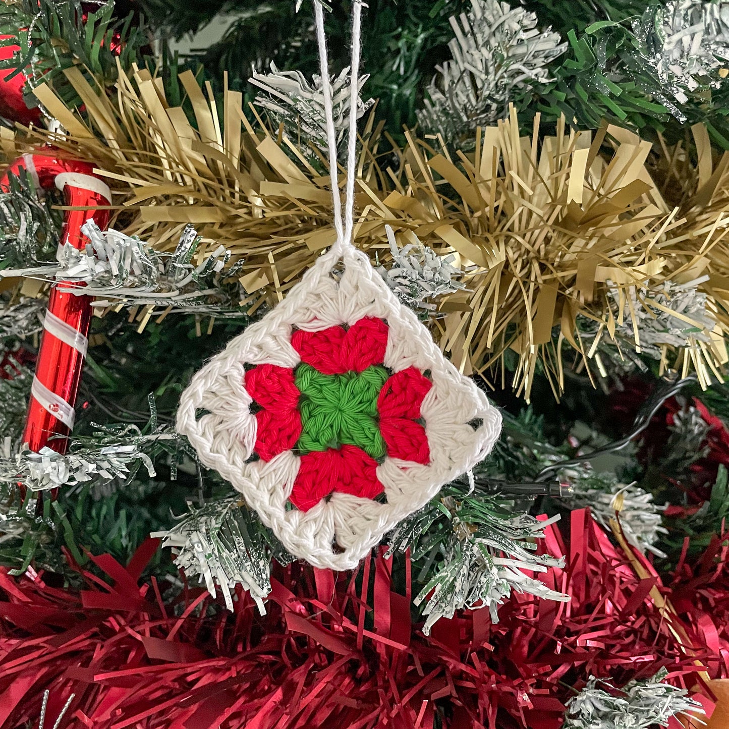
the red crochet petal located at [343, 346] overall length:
24 millimeters.
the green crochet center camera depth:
213 millimeters.
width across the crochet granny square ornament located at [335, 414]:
85 millimeters.
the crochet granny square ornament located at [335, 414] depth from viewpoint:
213 millimeters.
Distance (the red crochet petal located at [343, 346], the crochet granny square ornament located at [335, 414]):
19 millimeters.
